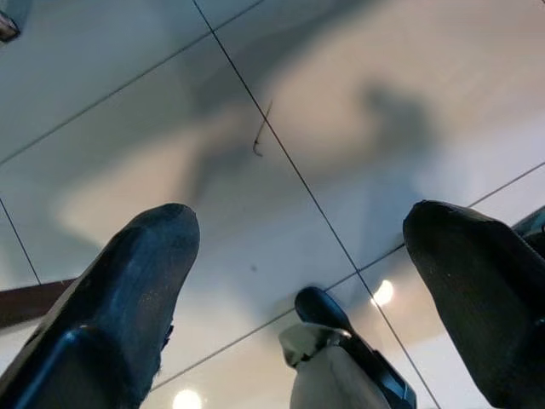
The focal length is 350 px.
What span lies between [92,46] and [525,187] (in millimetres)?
990

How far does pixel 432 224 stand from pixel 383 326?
58.2 cm

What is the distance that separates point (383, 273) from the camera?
2.043ft

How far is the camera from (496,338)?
0.07 meters

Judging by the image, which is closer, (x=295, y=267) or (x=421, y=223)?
(x=421, y=223)

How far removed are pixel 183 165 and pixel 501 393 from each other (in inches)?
29.13

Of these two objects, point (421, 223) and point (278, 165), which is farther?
point (278, 165)

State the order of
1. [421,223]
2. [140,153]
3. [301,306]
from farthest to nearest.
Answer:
[140,153]
[301,306]
[421,223]

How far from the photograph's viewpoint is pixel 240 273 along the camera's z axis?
2.117 ft

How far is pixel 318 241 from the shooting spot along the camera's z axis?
0.64m

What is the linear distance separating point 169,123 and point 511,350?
2.640ft

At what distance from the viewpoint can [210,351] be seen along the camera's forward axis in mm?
630

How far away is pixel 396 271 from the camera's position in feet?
2.04

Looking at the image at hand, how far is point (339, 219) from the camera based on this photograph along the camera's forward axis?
2.100ft

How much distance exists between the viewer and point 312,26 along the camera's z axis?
75.9 cm

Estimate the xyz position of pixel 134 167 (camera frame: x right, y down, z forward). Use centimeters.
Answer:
(-33.7, -8.2, 79.4)

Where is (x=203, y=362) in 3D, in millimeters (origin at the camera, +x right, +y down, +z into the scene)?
(-141, 294, 628)

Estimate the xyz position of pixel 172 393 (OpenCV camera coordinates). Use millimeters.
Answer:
(-200, 353, 630)

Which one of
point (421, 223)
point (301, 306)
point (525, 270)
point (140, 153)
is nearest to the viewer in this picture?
point (525, 270)

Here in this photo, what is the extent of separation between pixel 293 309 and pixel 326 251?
12.1 cm

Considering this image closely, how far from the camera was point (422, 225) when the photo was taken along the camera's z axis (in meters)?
0.09

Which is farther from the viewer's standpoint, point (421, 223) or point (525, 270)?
point (421, 223)

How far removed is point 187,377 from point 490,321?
26.39 inches
